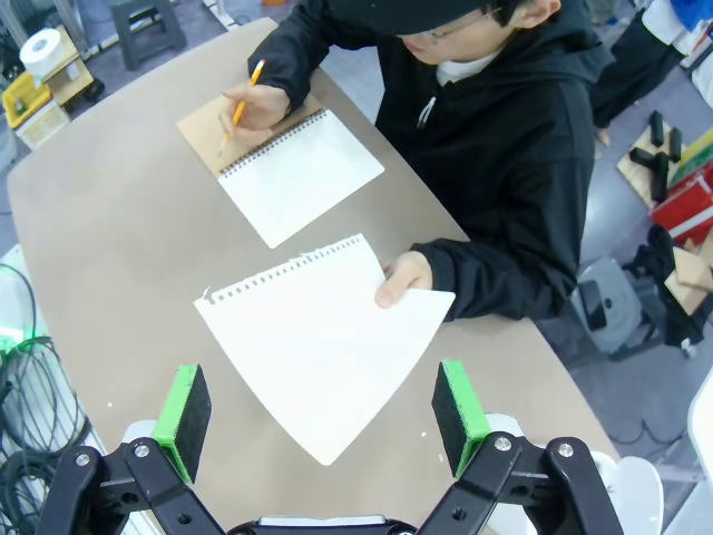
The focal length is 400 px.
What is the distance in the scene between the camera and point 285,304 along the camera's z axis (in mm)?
311

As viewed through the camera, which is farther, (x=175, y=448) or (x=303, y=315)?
(x=303, y=315)

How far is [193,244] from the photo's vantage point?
1.754 feet

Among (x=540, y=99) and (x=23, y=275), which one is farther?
(x=23, y=275)

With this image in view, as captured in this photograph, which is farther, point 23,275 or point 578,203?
point 23,275

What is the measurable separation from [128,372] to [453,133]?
1.834ft

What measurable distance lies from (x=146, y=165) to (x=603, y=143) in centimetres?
214.9

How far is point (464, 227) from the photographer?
0.613m

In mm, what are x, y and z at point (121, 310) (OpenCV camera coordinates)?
(-327, 46, 499)

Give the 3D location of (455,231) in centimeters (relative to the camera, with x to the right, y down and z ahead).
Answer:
(14.2, -6.7, 57.8)

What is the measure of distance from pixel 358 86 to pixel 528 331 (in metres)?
1.546

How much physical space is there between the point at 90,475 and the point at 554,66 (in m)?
0.518

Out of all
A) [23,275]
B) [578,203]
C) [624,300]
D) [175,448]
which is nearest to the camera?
[175,448]

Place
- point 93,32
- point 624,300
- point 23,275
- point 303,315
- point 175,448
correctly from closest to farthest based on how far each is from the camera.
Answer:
1. point 175,448
2. point 303,315
3. point 23,275
4. point 624,300
5. point 93,32

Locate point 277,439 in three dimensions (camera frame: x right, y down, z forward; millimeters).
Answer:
(-99, 203, 475)

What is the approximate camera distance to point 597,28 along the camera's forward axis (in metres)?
2.104

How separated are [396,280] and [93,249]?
451 millimetres

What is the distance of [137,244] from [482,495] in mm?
574

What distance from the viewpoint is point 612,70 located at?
1.309 meters

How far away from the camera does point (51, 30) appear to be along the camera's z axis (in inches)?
46.95

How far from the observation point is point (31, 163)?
544 mm

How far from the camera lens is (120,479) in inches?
3.15

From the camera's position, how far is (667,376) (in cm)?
148.5
